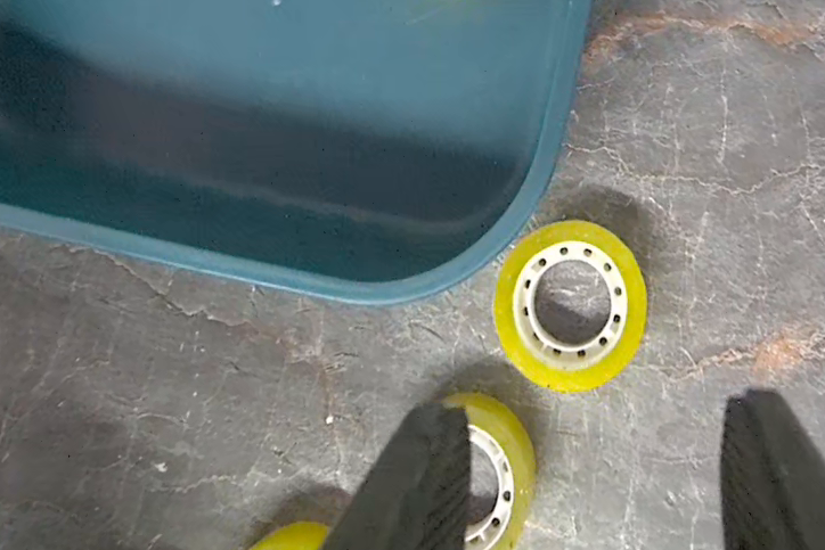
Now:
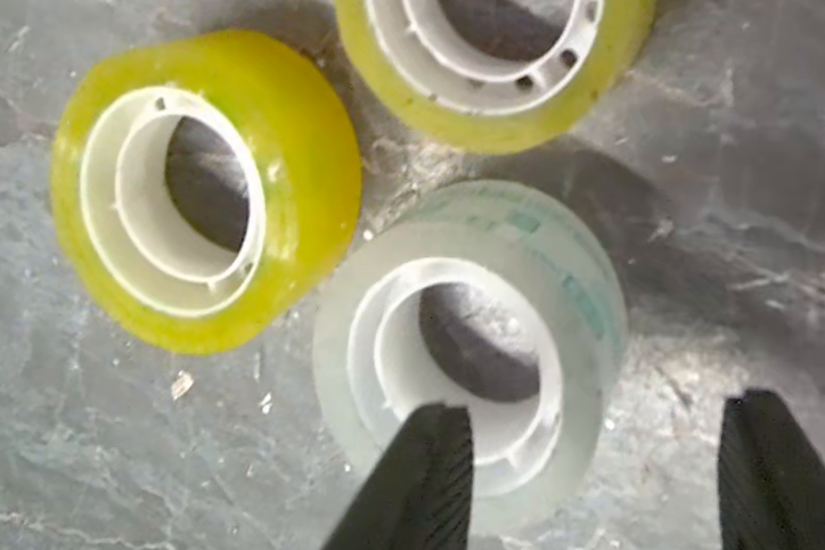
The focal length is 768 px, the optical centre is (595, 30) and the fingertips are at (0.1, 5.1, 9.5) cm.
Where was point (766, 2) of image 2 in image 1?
[587, 478]
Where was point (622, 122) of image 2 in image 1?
out of view
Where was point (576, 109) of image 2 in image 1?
out of view
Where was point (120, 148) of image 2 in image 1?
out of view
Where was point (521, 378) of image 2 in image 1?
out of view
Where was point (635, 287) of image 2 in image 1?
out of view
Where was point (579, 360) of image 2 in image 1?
out of view
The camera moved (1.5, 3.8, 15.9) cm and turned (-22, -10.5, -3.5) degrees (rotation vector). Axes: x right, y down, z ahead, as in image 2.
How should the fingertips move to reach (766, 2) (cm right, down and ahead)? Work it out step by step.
Same point in image 1: (587, 478)
Lens distortion: small, but non-square pixels can throw off triangulation
Depth ≈ 11.5 cm
Right of the camera = (x - centre x) * depth / focal length = (766 - 595) * 11.5 / 768 = 2.6 cm
Down from the camera = (y - centre y) * depth / focal length = (2 - 30) * 11.5 / 768 = -0.4 cm
Offset = (right, down, depth) - fingertips = (2.6, -0.4, 11.5) - (0.1, 5.1, 9.5) = (2.5, -5.5, 2.0) cm
Between the fingers? no
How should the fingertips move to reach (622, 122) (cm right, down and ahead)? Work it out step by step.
Same point in image 1: out of view, so can't triangulate
Depth ≈ 12.3 cm
Right of the camera = (x - centre x) * depth / focal length = (622 - 595) * 12.3 / 768 = 0.4 cm
Down from the camera = (y - centre y) * depth / focal length = (122 - 30) * 12.3 / 768 = 1.5 cm
Offset = (right, down, depth) - fingertips = (0.4, 1.5, 12.3) - (0.1, 5.1, 9.5) = (0.3, -3.6, 2.8) cm
Between the fingers? no
